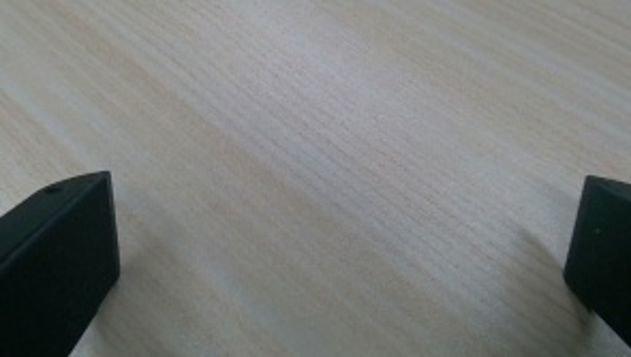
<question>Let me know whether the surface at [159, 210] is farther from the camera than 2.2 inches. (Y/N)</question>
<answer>Y.</answer>
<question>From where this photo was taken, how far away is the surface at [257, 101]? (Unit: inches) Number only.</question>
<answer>4.5</answer>
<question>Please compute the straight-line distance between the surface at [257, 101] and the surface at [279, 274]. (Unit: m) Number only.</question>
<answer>0.043</answer>
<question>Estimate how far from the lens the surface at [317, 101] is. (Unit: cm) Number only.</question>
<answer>11.5</answer>
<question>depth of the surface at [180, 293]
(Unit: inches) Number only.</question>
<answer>3.7</answer>
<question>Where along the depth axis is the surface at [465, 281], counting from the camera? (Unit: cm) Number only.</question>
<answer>9.9</answer>
